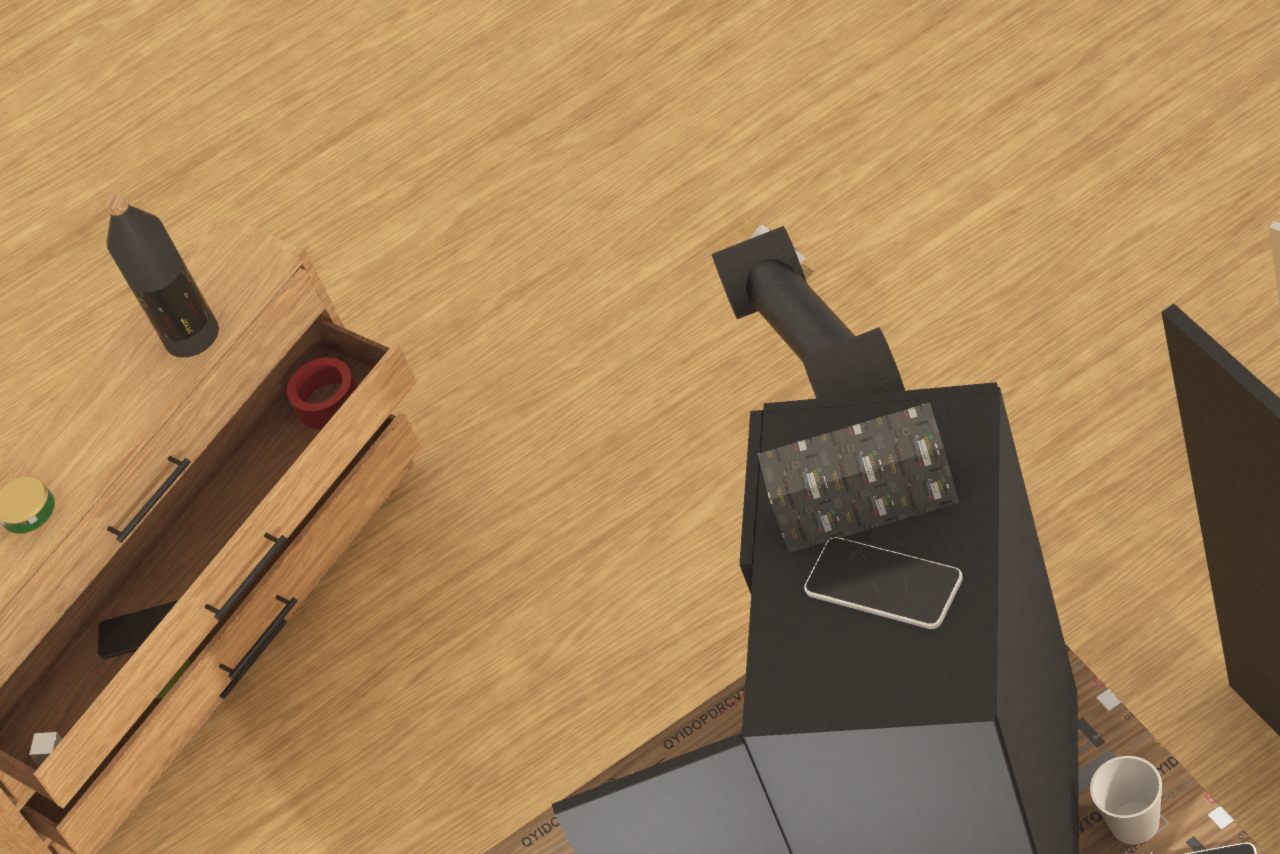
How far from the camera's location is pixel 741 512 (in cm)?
489.5

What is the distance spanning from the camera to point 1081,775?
3587mm

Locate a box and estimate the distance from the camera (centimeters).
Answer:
(858, 478), 306.3 centimeters

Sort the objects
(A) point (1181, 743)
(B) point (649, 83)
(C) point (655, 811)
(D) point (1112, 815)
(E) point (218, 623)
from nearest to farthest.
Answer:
(C) point (655, 811) → (D) point (1112, 815) → (A) point (1181, 743) → (E) point (218, 623) → (B) point (649, 83)

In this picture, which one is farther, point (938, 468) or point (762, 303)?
point (762, 303)

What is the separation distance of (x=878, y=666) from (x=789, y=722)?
4.12 inches

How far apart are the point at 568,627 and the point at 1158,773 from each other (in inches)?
60.73

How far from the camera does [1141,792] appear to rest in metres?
3.527

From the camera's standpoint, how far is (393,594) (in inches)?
195.63

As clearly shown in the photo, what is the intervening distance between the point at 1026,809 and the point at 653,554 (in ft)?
5.988

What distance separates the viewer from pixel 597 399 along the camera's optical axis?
5.113 meters

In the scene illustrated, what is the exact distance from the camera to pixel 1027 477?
4.798 meters

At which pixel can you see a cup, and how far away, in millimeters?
(1128, 798), 3540 millimeters

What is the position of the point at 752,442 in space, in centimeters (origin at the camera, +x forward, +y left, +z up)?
(323.6, -11.9, -1.6)

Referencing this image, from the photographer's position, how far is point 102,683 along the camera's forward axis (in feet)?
14.959

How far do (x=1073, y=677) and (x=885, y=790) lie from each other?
2.025ft

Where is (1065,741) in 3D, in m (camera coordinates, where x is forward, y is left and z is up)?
(3.492, -0.484, -0.358)

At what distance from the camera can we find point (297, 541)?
4.803 meters

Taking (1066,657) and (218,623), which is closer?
(1066,657)
